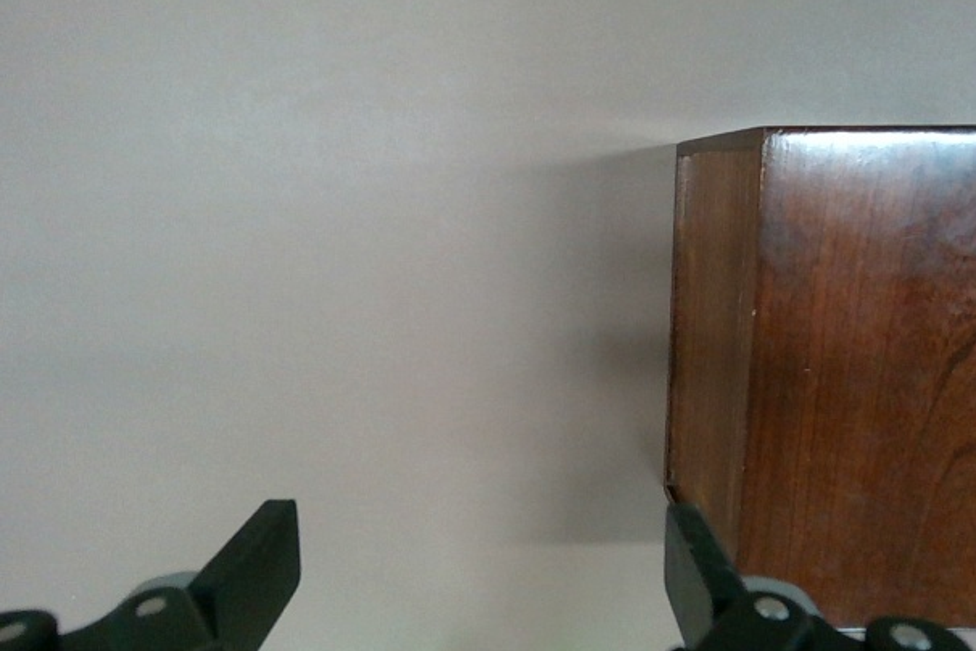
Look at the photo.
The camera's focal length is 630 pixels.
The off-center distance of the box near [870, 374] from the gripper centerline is 23.6 centimeters to the right.
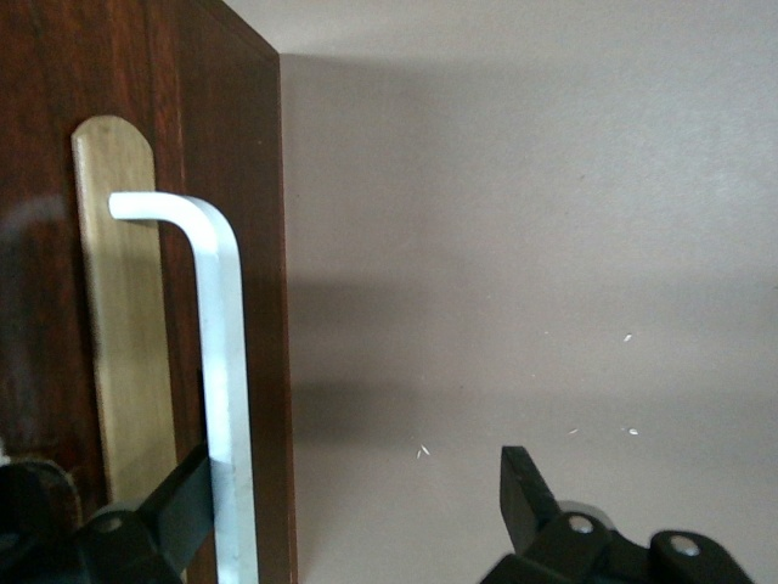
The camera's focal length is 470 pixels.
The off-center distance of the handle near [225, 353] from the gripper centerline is 3.4 centimeters to the left.
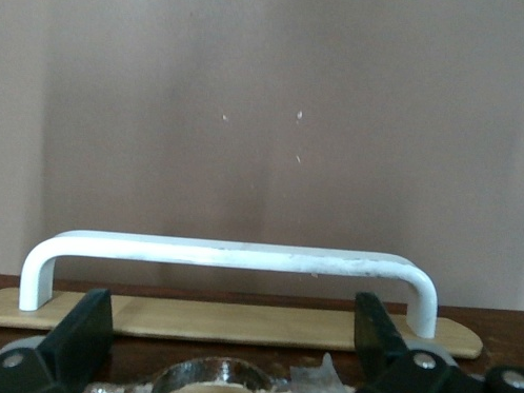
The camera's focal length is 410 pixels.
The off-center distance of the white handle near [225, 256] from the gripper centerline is 0.5 centimeters to the left.
